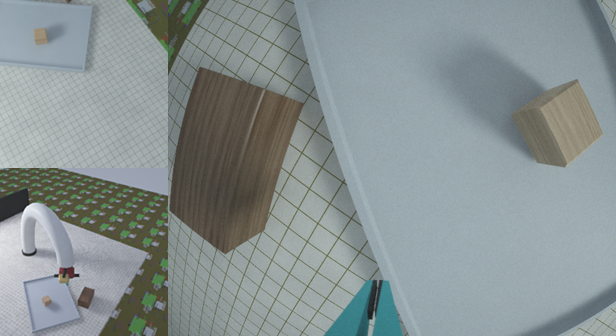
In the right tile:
distance from fingertips to the block at <230, 157>?
A: 26.3 cm
B: 15.4 cm
C: 9.1 cm
D: 5.3 cm
C
